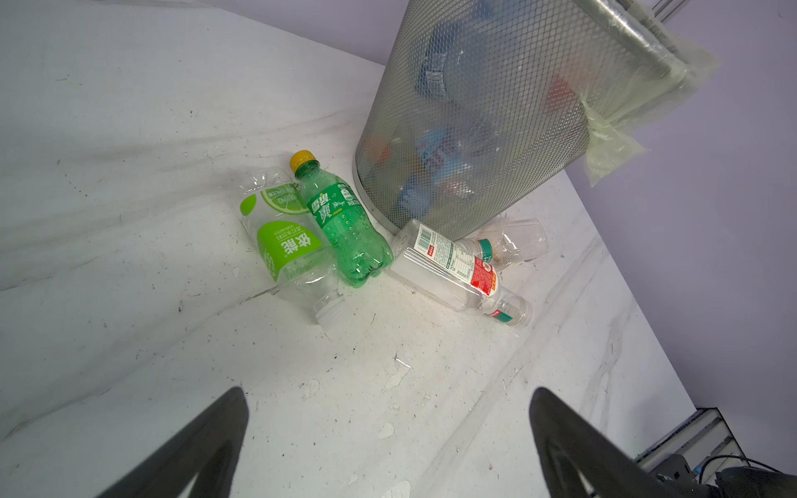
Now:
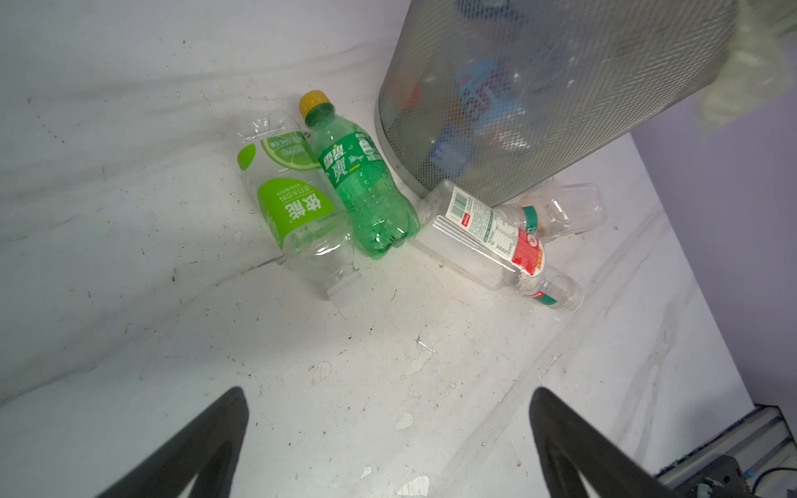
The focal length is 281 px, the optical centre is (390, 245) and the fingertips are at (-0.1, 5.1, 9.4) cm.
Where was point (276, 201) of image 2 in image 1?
[273, 240]
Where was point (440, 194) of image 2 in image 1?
[409, 230]
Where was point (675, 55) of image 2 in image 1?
[557, 132]
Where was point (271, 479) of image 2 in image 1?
[267, 488]
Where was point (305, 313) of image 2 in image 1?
[295, 336]
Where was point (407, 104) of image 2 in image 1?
[379, 160]
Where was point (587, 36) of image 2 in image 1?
[504, 118]
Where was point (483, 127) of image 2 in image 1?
[439, 178]
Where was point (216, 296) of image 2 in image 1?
[217, 324]
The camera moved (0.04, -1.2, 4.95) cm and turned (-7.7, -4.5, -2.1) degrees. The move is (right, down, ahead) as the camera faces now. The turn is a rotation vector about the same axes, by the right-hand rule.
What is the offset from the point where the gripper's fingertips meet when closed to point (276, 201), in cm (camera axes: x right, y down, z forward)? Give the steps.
Same point in image 1: (273, 240)
Lens distortion: small
Corrected for the turn = (273, 240) rotated by (7.7, 4.5, 2.1) degrees = (298, 199)
Shift in x = 298 - 276 = 22 px
Pixels from centre = 298 - 390 = -92 px
Depth = (focal length * move right - pixels from centre * move ahead) / shift = (281 * 0.04 - (-92) * 4.95) / 22 = (11.24 - (-455.4)) / 22 = 466.64 / 22 = 21.2 cm
Right of the camera ~ -8.6 cm
Down from the camera ~ -3.0 cm
From the fingertips = (right, down, depth) - fingertips = (-8.6, -3.0, 21.2) - (-0.1, 5.1, 9.4) = (-8.5, -8.1, 11.8) cm
Between the fingers? no
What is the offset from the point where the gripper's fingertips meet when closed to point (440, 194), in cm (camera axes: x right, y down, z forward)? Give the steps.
Same point in image 1: (409, 230)
Lens distortion: small
Corrected for the turn = (409, 230) rotated by (7.7, 4.5, 2.1) degrees = (433, 192)
Shift in x = 433 - 440 = -7 px, too small to triangulate
Depth by eye ~ 27.5 cm
Right of the camera ~ 4.8 cm
Down from the camera ~ -4.7 cm
From the fingertips = (right, down, depth) - fingertips = (4.8, -4.7, 27.5) - (-0.1, 5.1, 9.4) = (4.9, -9.8, 18.1) cm
Between the fingers? no
